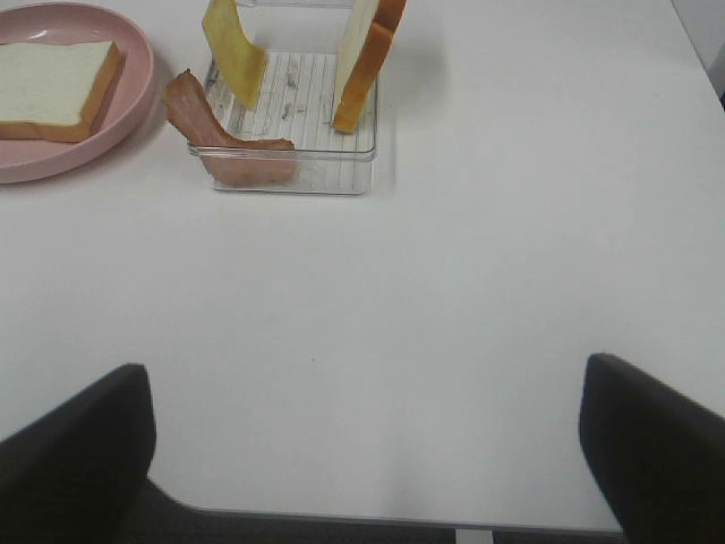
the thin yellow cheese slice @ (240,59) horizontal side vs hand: left
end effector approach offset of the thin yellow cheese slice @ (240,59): 40.5 cm
